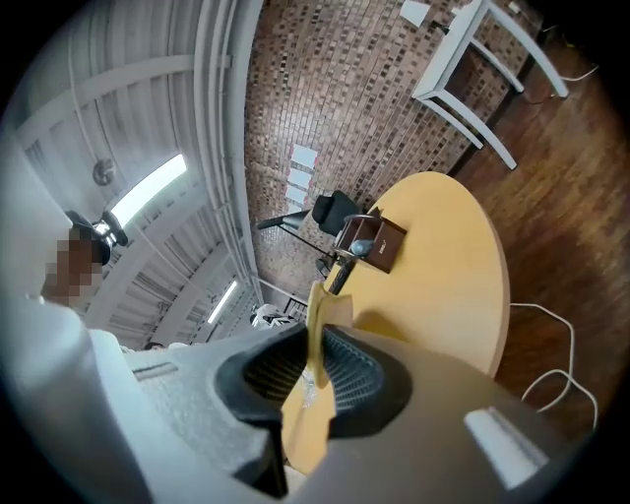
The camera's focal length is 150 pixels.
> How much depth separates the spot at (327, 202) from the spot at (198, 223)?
0.73m.
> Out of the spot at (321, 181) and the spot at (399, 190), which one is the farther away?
The spot at (321, 181).
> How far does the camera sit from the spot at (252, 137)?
1.52m.
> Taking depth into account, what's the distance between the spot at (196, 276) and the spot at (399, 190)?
3.59m.
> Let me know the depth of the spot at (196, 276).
2.59m.
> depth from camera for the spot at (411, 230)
0.27m.
